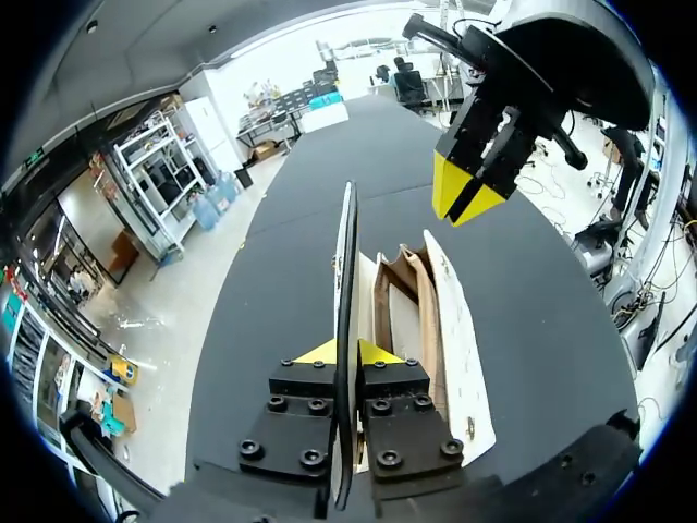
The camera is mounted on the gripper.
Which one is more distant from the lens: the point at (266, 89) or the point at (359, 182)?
point at (266, 89)
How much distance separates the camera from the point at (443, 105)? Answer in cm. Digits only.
361
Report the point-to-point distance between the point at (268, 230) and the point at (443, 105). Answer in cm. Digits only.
480
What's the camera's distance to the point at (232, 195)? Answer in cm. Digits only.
325
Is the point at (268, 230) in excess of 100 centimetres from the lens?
no
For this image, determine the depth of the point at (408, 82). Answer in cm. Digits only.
339
